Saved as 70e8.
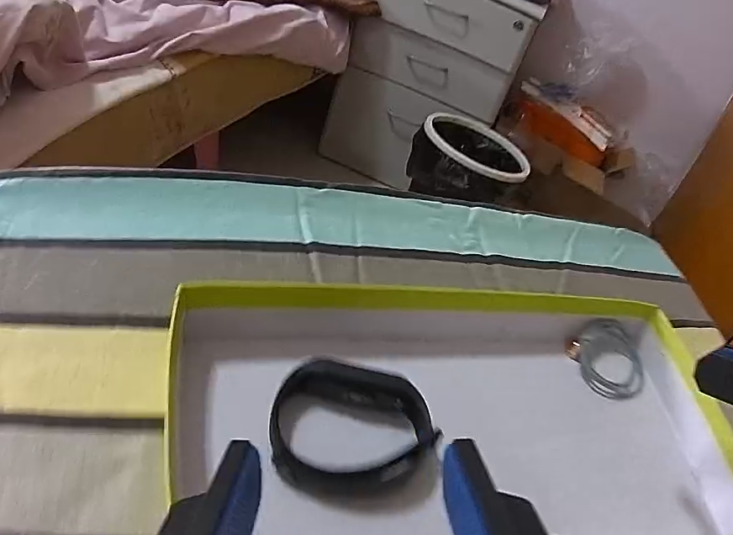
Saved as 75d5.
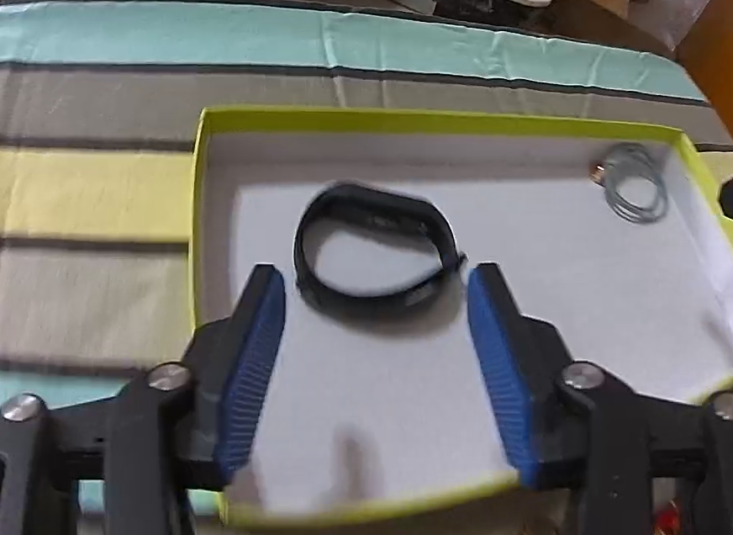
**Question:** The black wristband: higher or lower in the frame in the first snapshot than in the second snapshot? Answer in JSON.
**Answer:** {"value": "lower"}

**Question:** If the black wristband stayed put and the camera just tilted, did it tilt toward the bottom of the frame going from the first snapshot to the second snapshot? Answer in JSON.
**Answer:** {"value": "yes"}

